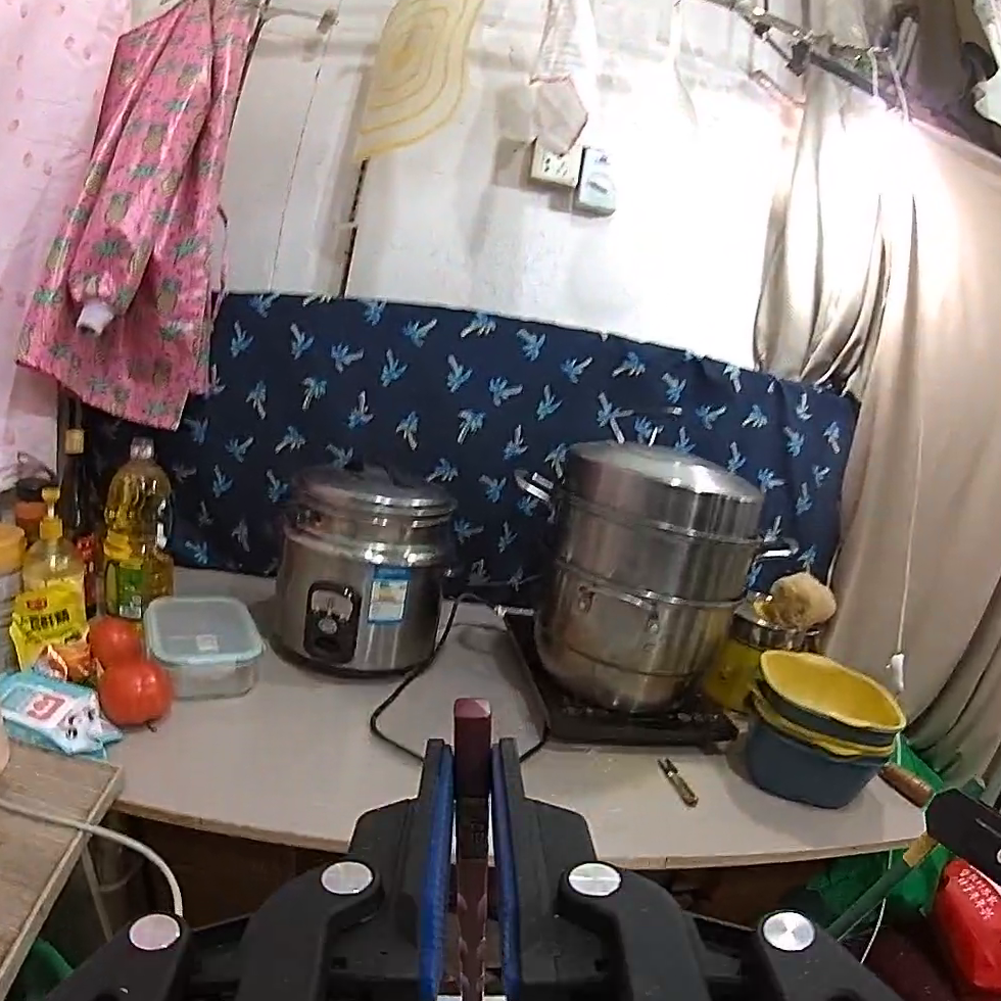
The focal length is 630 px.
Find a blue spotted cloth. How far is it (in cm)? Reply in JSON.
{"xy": [449, 397], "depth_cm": 99.7}
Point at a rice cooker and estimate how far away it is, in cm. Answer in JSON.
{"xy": [365, 531], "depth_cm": 78.7}
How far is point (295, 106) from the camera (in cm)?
88.4
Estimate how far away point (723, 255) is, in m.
1.048
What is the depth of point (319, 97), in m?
0.882
